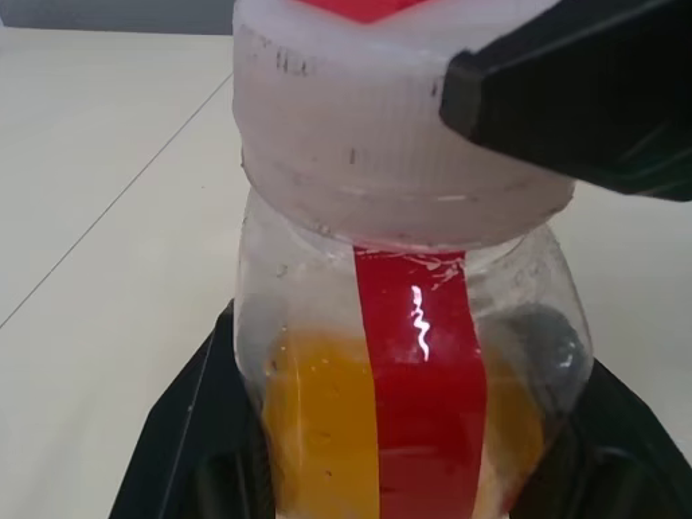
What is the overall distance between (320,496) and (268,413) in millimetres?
12

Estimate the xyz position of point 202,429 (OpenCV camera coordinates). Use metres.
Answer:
(-0.016, 0.019, 0.060)

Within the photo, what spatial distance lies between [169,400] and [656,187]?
0.196 feet

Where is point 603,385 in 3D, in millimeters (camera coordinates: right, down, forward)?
(32, 16, 67)

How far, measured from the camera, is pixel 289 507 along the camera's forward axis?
0.218 feet

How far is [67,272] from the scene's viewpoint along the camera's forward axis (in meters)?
0.28

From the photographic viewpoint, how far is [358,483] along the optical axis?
0.06 meters

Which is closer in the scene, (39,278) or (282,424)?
(282,424)

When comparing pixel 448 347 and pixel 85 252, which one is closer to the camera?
pixel 448 347

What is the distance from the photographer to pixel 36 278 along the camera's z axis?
0.913ft

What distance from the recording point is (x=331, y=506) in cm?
6.4

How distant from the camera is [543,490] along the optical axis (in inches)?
2.60

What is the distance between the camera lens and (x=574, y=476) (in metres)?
0.06

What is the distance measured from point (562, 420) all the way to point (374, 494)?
0.02 m

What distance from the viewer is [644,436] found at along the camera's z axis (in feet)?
0.20

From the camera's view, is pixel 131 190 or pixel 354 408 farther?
pixel 131 190

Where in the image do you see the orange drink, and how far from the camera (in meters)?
(312, 459), 0.060 meters
